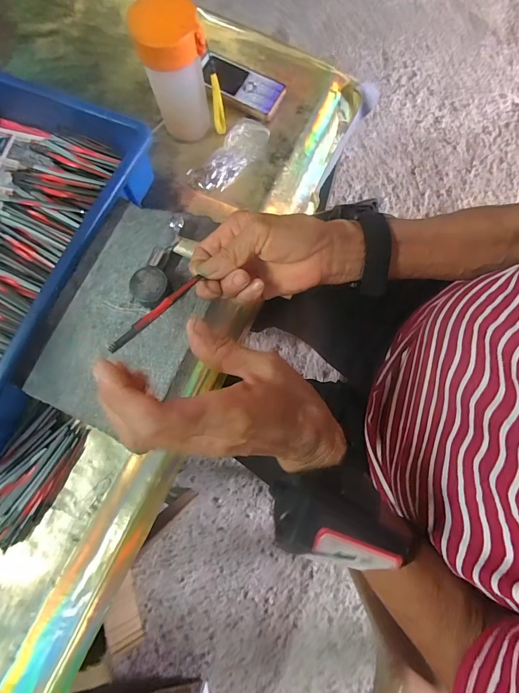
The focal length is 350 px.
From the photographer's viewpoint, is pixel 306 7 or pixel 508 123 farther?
pixel 306 7

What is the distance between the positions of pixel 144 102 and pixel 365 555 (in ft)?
1.89

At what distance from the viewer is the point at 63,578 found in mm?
351

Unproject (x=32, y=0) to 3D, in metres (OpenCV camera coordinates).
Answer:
(-0.339, -0.516, 0.521)

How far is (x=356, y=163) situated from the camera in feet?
3.54

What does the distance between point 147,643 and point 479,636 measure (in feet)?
2.85

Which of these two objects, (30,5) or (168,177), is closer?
(168,177)

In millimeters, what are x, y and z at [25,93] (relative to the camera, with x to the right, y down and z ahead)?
(-274, -296, 408)

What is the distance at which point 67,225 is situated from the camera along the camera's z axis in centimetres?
39.6

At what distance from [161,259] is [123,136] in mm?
161

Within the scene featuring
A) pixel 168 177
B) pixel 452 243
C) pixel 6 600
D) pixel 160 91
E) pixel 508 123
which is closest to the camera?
pixel 452 243

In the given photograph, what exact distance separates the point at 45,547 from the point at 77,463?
85 millimetres

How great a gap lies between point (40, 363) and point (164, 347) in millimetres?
124

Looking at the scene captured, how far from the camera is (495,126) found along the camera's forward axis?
42.74 inches

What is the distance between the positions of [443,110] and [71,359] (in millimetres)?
1325

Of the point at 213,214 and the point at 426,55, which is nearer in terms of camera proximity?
the point at 213,214

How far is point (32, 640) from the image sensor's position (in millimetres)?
339

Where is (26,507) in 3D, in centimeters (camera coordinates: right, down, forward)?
(-23.3, 16.1, 34.9)

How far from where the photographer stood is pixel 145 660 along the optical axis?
30.87 inches

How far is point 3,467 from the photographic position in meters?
0.36

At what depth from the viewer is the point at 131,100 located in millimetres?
485

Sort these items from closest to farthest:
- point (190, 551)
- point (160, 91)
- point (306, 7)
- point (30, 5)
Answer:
1. point (160, 91)
2. point (30, 5)
3. point (190, 551)
4. point (306, 7)

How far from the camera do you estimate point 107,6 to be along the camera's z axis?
20.21 inches
